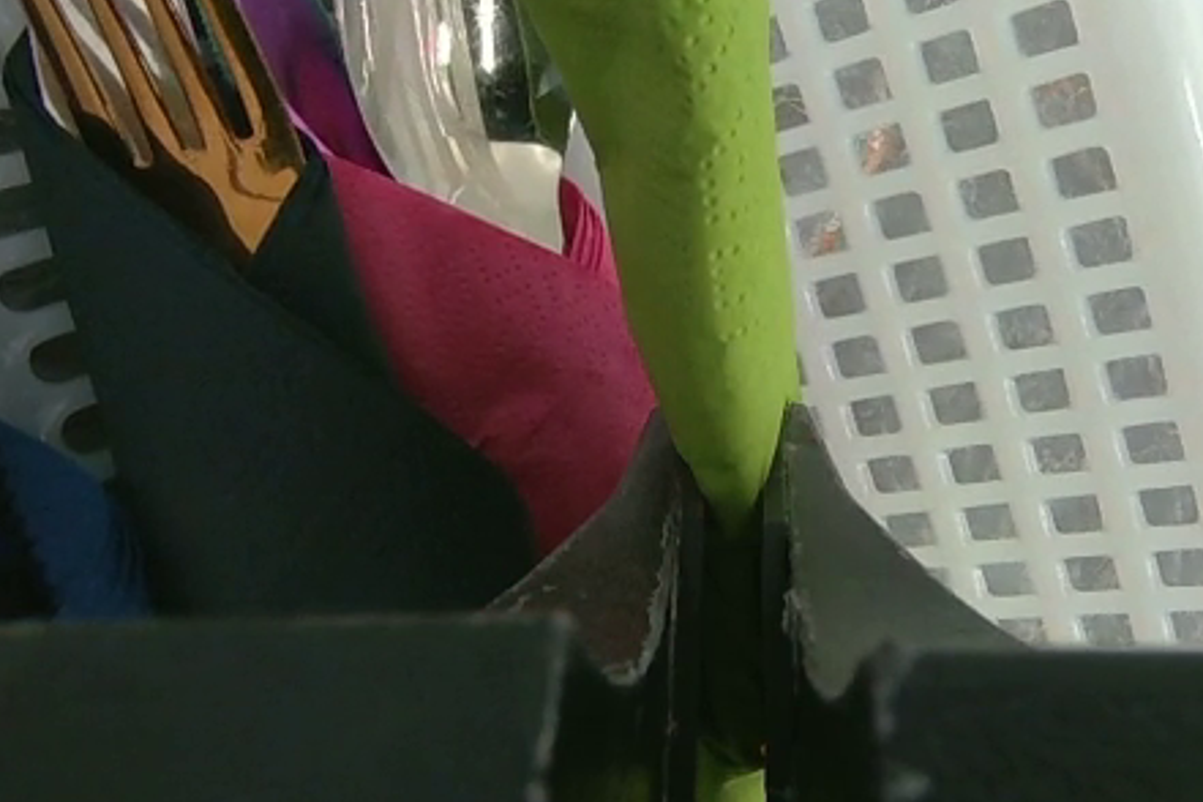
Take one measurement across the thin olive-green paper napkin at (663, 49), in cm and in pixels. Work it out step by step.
Actual size: about 1.9 cm
Edges: (567, 84), (768, 13)
Size in the image = sqrt((768 - 567)^2 + (84 - 13)^2) = 213 px
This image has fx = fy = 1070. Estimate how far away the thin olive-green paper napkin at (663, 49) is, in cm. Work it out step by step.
Distance = focal length * actual size / size in the image = 1070 * 1.9 / 213 = 9.5 cm
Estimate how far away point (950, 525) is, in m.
0.175
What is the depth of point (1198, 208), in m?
0.146
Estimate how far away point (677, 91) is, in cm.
9.3
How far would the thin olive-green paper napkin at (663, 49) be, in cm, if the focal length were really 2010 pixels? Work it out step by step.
Distance = focal length * actual size / size in the image = 2010 * 1.9 / 213 = 17.9 cm
